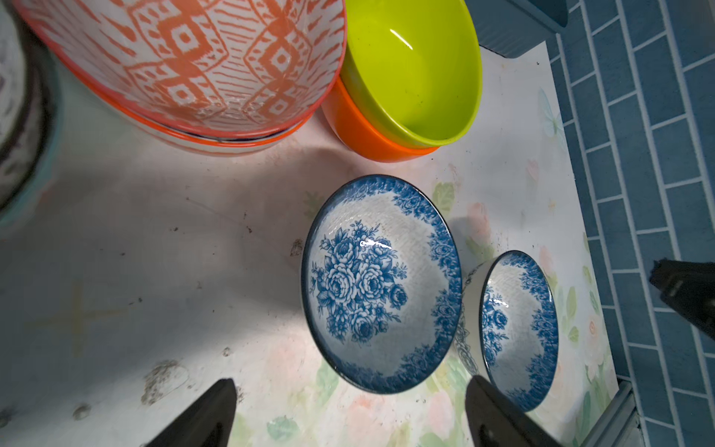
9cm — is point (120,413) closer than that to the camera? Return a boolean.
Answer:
False
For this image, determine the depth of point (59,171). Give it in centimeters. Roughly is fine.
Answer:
It's about 12cm away.
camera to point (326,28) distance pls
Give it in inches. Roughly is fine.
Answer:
Roughly 5in.
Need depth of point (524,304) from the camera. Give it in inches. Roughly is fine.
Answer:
10in or so.
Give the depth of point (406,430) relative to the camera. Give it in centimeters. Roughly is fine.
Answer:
Estimated at 21cm.
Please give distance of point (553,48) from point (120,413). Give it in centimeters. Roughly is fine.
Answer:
Roughly 75cm in a straight line.
